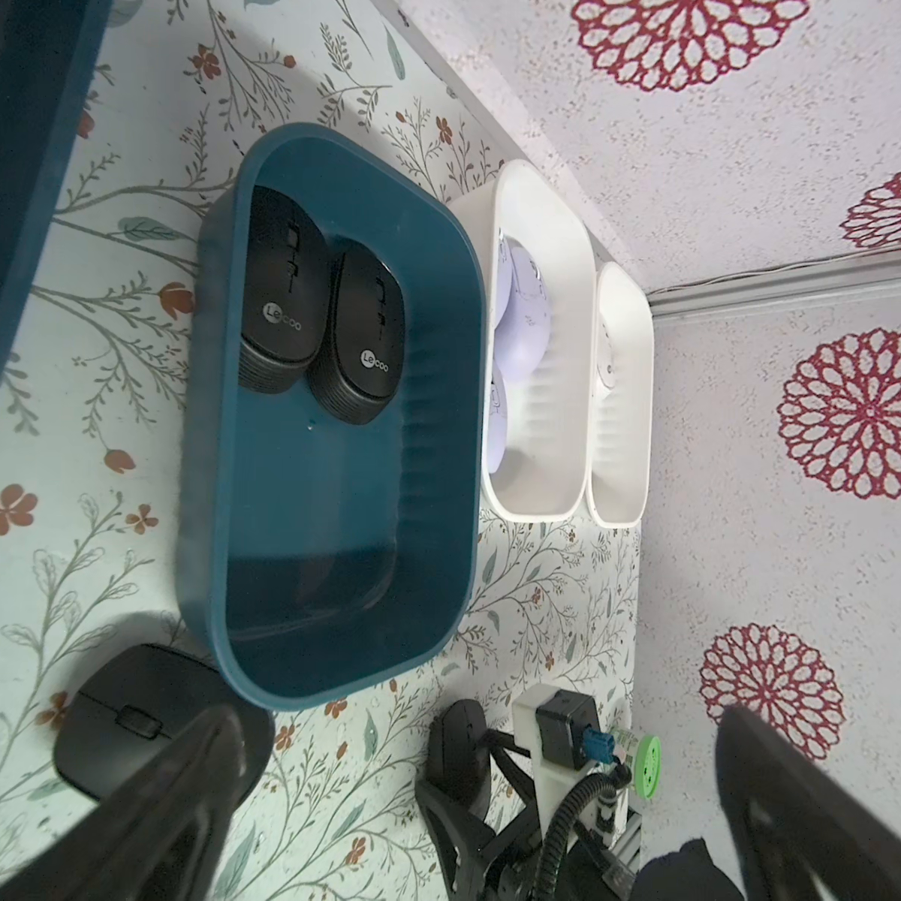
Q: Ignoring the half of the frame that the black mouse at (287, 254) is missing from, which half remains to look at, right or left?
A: Left.
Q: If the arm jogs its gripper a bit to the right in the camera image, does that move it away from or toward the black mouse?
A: Away from.
